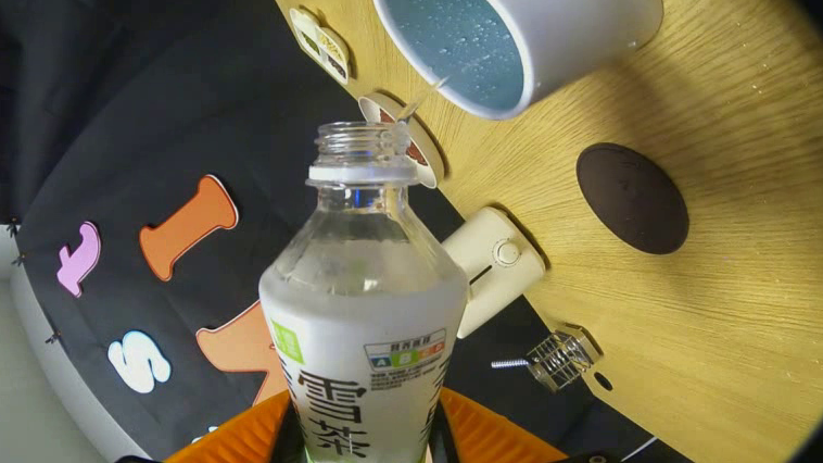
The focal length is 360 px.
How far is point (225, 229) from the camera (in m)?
0.768
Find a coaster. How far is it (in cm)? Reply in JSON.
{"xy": [631, 198], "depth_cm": 20.0}
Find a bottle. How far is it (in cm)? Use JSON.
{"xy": [363, 351], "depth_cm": 8.5}
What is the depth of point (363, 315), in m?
0.082
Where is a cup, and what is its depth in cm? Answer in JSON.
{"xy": [520, 13], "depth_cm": 7.4}
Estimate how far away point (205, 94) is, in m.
0.796
